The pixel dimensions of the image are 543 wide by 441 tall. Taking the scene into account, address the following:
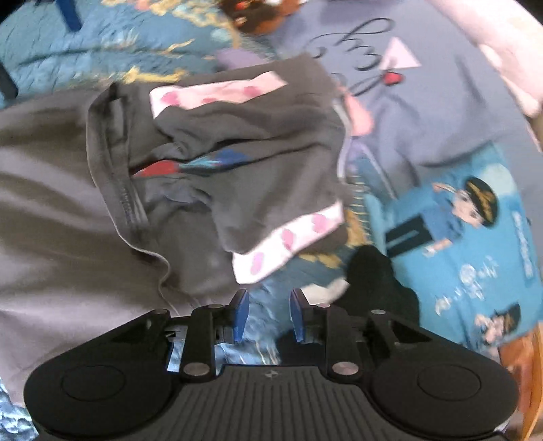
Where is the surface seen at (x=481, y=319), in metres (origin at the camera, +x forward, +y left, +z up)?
(0.341, -0.403, -0.158)

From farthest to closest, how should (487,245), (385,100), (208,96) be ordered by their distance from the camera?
1. (385,100)
2. (487,245)
3. (208,96)

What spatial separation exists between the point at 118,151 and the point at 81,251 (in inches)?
3.72

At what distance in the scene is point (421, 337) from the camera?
0.066m

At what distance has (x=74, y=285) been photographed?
0.122m

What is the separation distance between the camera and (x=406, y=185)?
1.609ft

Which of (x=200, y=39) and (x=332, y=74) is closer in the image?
(x=200, y=39)

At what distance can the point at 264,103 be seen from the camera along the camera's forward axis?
255 millimetres

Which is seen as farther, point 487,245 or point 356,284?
point 487,245

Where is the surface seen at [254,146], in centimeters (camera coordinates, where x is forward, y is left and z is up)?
(24.4, 1.7, 9.2)

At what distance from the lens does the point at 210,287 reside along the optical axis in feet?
0.640

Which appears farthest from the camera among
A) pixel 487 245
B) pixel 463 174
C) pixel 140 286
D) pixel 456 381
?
pixel 463 174

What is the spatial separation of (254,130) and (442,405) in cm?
25.7

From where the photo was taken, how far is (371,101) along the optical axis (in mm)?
497

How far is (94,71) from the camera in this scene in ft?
0.715

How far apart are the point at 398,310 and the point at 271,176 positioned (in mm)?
210

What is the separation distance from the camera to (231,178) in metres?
0.226

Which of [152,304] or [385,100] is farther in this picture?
[385,100]

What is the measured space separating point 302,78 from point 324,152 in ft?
0.366

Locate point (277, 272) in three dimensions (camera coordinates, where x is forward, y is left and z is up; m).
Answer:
(0.269, -0.007, -0.038)

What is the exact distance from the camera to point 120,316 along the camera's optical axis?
13.5 centimetres

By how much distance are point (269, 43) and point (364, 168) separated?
45.9 cm

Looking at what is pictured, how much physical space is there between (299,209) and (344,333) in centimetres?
19.0
